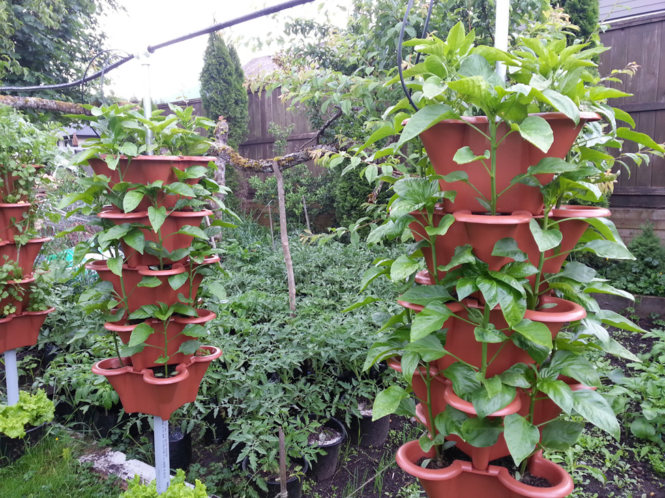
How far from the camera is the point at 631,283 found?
4039 millimetres

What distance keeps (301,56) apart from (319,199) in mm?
2870

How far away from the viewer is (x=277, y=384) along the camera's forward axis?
7.31ft

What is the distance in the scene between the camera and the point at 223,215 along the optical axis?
5438mm

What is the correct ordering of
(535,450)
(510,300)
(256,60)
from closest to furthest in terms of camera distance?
(510,300)
(535,450)
(256,60)

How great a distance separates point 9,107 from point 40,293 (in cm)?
110

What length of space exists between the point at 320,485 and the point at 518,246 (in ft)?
5.58

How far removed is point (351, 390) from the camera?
2336 millimetres

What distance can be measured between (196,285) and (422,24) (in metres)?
2.22

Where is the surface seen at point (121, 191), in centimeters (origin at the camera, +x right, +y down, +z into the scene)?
(-66, -18, 134)

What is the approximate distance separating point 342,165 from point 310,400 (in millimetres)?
3896

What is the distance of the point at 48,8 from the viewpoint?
6.82m

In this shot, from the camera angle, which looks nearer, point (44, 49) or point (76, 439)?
point (76, 439)

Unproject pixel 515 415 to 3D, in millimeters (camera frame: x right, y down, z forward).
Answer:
(349, 317, 813)

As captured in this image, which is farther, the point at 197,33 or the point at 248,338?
the point at 248,338

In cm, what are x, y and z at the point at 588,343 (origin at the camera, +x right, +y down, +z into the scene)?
(56, 21, 93)

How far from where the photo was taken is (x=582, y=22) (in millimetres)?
4336

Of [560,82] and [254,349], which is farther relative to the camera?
[254,349]

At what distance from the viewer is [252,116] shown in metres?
7.92

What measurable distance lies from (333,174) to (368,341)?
418 centimetres

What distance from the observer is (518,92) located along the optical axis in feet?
2.43

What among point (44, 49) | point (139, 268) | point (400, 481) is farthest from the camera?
point (44, 49)

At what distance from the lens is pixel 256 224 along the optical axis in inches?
255
